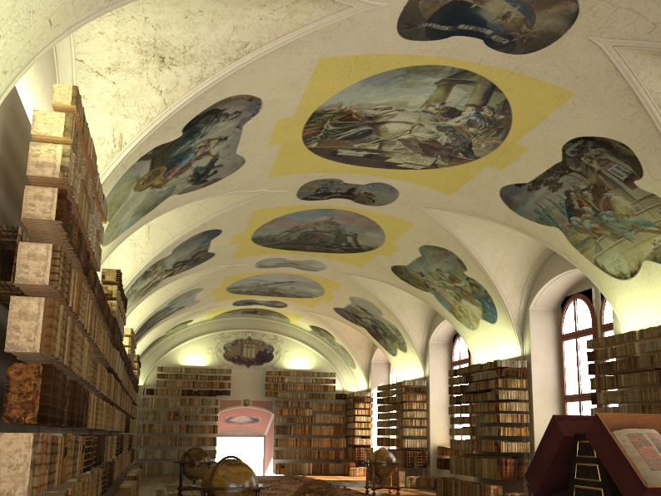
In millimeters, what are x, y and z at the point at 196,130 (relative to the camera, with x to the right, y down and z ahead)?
(-2102, -1840, 11687)

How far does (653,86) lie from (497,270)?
29.6 ft

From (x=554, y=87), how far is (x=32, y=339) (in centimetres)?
902

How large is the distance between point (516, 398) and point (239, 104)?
11849mm

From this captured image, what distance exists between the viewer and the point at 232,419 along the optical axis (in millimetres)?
36251

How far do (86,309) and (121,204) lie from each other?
12.3 feet

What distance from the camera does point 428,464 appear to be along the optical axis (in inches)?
1049

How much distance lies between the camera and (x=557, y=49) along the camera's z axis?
10.9m

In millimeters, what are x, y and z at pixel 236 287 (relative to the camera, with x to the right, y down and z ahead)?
(-3619, 1536, 28622)

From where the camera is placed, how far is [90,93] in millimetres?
10042

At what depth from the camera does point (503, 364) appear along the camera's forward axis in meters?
19.6

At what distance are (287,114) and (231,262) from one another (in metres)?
11.6

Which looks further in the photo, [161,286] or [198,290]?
[198,290]

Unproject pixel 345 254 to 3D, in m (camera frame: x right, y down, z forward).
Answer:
(0.46, 0.20, 23.26)

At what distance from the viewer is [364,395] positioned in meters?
34.4

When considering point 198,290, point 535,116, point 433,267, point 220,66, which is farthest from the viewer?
point 198,290

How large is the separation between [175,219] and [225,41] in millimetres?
8091

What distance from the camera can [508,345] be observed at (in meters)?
20.8

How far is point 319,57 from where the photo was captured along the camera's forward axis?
11.0m

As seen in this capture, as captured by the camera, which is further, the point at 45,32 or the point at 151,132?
the point at 151,132

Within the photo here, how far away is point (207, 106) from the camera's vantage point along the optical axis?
36.3 feet

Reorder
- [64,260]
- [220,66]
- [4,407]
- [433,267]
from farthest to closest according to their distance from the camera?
[433,267] → [220,66] → [64,260] → [4,407]

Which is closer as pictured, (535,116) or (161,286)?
(535,116)
